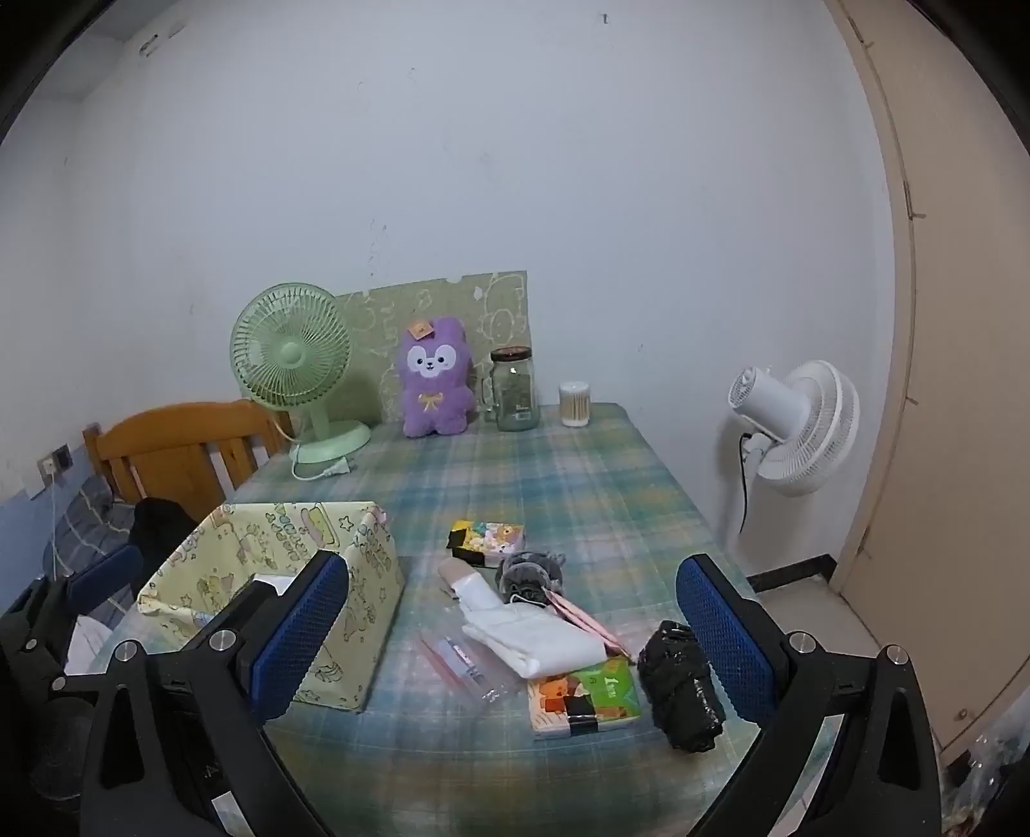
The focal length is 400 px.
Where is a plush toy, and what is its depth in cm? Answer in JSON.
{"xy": [434, 364], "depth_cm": 71.4}
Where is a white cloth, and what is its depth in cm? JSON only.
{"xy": [534, 640], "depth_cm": 24.4}
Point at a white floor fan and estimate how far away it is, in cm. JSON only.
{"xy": [803, 416], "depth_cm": 62.8}
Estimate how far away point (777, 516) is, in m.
0.995
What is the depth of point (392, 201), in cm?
65.9
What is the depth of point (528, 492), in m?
0.527
